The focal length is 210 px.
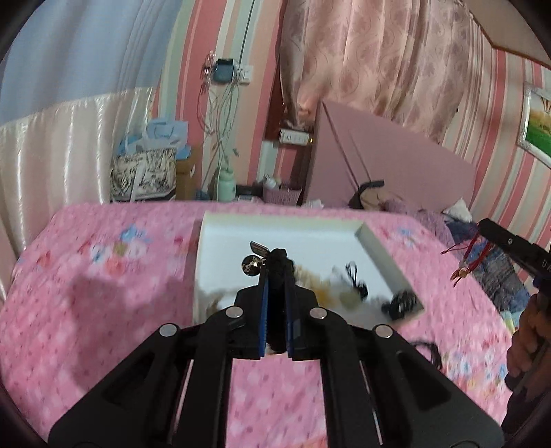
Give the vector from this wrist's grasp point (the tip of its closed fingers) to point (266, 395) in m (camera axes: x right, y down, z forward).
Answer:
(-0.009, 0.144, 0.033)

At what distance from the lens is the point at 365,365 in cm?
6.3

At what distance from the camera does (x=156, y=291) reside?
0.24 meters

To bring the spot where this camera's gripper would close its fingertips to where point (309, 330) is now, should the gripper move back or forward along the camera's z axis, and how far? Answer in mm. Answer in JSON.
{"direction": "back", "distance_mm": 58}

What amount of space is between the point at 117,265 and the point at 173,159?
0.48m

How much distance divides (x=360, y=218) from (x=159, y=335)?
1.655 feet

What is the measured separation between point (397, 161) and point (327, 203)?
541 mm

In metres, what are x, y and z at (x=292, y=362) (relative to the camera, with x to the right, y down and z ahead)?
(0.020, 0.160, 0.201)

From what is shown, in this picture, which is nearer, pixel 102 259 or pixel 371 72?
pixel 102 259

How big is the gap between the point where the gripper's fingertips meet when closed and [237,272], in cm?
18.3

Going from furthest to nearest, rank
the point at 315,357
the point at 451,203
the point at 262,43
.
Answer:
the point at 451,203 > the point at 262,43 > the point at 315,357

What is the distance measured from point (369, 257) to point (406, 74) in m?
1.18

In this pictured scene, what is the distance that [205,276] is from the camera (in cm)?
28.2

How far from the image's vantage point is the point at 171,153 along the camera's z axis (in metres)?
0.60

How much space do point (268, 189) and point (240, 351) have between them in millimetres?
1002

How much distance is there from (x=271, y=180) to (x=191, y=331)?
3.275ft

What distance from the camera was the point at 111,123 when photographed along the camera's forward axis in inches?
14.13

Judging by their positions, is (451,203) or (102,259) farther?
(451,203)

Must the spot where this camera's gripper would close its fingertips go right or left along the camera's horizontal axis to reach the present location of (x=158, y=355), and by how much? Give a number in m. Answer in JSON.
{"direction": "left", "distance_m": 0.039}

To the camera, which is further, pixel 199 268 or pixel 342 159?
pixel 342 159

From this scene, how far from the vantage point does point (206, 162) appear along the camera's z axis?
0.99 meters

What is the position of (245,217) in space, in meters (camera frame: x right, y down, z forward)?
(-0.052, -0.005, 0.370)

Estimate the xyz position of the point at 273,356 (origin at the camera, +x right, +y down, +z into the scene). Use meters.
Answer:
(-0.002, 0.152, 0.204)

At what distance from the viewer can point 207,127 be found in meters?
0.90

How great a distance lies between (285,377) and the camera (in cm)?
18.5

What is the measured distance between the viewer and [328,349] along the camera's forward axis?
59 mm

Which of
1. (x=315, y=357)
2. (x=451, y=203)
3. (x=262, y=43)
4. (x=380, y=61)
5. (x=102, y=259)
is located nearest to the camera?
(x=315, y=357)
